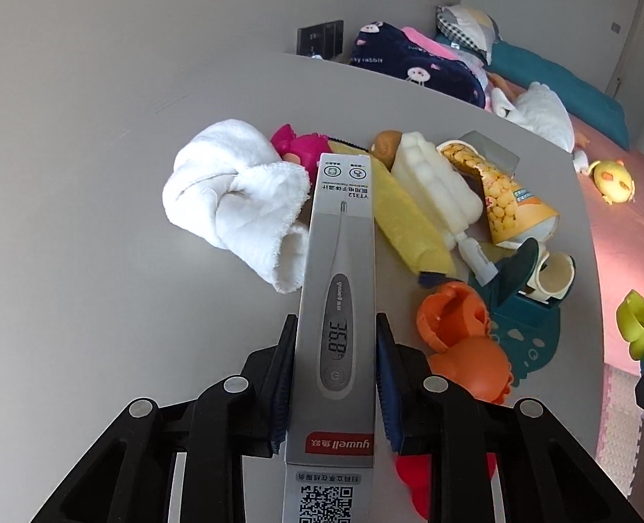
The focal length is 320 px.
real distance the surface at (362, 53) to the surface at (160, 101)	442 mm
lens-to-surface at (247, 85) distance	355 mm
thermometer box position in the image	(337, 298)
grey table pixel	(81, 216)
